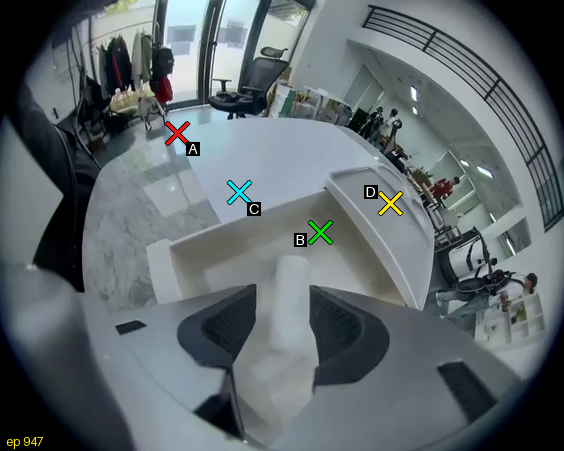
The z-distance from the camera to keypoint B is 23.2 cm.
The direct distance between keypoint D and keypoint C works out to 24.9 cm.
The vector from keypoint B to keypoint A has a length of 41.0 cm.
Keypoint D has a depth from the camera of 17.4 cm.
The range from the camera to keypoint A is 24.5 cm.
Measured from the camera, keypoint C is 21.8 cm away.
